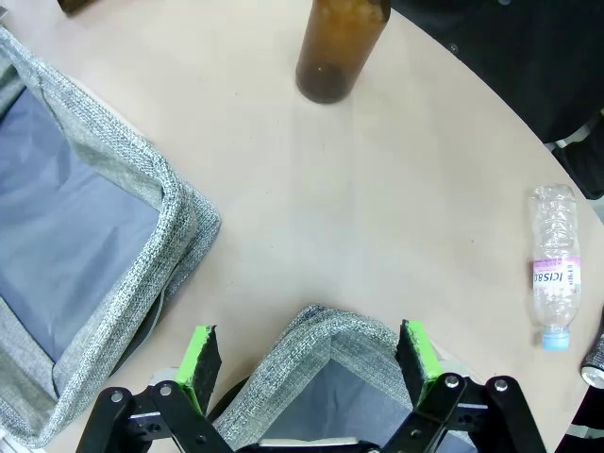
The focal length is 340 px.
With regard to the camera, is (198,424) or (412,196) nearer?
(198,424)

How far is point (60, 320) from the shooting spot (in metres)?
0.224

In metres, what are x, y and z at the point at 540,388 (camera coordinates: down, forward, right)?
(0.176, 0.290, 0.270)

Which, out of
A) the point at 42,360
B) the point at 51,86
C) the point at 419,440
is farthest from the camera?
the point at 42,360

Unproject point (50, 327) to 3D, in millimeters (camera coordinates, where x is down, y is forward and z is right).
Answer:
(78, 221, -209)

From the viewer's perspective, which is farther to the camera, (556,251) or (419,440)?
(556,251)

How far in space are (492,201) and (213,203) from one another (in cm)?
26.9

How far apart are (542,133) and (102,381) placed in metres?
0.527

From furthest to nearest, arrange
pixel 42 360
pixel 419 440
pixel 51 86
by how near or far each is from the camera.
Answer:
pixel 42 360
pixel 51 86
pixel 419 440

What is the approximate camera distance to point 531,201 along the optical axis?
318 mm

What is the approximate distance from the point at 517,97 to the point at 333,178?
27.2 centimetres

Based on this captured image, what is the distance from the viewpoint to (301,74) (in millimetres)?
275

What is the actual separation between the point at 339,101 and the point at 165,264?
21.5 cm

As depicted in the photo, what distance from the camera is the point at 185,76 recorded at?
0.278m

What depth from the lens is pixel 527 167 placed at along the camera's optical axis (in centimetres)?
32.7

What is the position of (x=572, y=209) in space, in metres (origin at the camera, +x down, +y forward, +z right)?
(-0.025, 0.271, 0.278)

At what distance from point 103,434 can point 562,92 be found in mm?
484

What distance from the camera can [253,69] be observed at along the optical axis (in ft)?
0.949

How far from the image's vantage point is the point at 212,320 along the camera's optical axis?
0.828 feet

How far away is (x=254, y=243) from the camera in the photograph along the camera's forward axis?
266 mm

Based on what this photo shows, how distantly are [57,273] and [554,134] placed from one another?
57.6 centimetres

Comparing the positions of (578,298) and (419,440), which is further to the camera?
(578,298)

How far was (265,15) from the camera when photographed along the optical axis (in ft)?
0.989
